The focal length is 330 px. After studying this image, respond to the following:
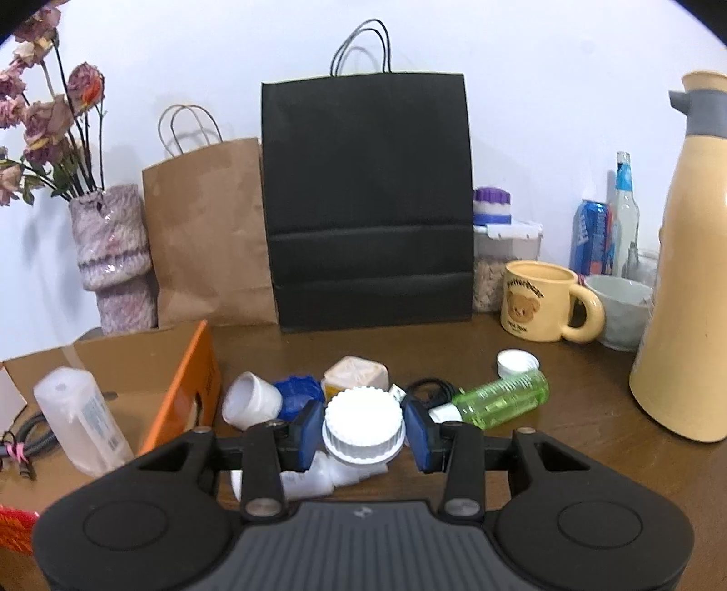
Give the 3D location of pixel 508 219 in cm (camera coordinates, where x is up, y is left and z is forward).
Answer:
(14.7, -19.4, 40.8)

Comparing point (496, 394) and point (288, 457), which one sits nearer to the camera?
point (288, 457)

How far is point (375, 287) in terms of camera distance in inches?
16.56

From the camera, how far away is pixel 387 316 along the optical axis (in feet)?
1.426

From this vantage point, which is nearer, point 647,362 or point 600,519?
point 600,519

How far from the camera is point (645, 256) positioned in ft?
1.450

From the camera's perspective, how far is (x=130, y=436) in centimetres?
24.7

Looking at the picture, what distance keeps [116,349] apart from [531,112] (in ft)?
2.235

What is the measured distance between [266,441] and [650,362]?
320 millimetres

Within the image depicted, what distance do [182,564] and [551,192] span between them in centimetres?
63.7

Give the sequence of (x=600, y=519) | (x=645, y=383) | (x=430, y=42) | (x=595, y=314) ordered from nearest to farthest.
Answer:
(x=600, y=519), (x=645, y=383), (x=595, y=314), (x=430, y=42)

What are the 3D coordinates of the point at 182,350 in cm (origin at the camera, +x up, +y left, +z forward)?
(-2.1, 18.2, 30.4)

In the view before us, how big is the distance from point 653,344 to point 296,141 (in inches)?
17.20

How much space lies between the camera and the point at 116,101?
37.6 cm

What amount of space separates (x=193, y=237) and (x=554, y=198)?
1.939 feet

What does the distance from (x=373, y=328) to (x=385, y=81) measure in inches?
12.52

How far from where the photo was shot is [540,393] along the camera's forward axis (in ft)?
0.814

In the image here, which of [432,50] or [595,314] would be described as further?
[432,50]

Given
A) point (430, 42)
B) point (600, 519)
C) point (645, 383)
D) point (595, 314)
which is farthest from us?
point (430, 42)

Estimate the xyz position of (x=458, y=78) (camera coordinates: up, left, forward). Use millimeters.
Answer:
(308, -116, 320)

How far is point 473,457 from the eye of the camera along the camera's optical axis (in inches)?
2.99

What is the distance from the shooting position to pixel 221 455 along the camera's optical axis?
0.087m

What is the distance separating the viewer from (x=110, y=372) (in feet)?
0.956
